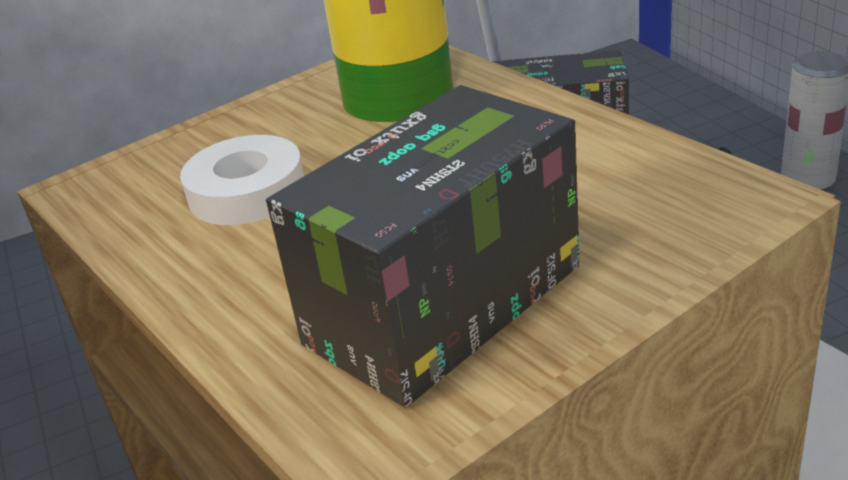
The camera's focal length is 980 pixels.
Tell which is farther away: the can at (815, 118) or the box at (429, 237).
=> the can
Distance of point (577, 368) from the lens? No need to be exact.
=> approximately 17 inches
Distance of point (521, 19) from the lens? No need to be exact.
=> approximately 49 inches
Need to know the nearer one: point (127, 396) or point (801, 156).
=> point (127, 396)
Could you check which is nearer to the camera, point (831, 115) or point (713, 249)?
=> point (713, 249)
Please determine how far apart the box at (429, 237) and the can at (815, 118) are. No need to be exact.
=> approximately 27 inches
What's the depth of point (80, 65) in this frame? No need to be exact.
=> approximately 41 inches
What's the length of the vector from point (80, 65) to point (801, 156)? No need to be exact.
=> approximately 30 inches
